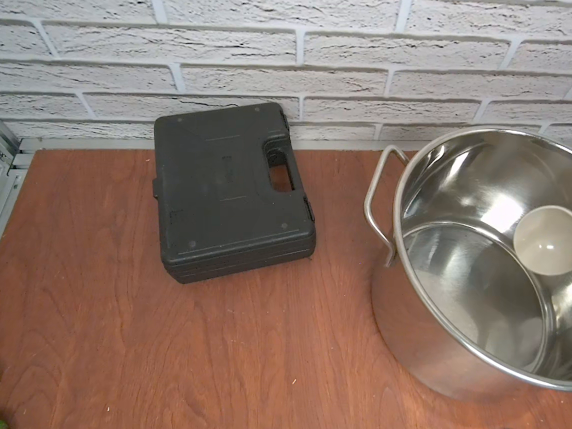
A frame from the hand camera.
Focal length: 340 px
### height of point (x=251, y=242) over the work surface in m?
0.062

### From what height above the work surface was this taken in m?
0.426

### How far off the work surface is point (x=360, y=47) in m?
0.142

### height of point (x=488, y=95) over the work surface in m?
0.076

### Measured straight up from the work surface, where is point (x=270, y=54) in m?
0.129

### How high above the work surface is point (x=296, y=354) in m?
0.000

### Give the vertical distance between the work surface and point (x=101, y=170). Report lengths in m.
0.000

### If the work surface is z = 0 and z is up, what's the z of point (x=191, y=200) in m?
0.065

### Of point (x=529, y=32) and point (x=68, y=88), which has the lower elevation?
point (x=68, y=88)

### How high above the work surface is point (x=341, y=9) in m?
0.186

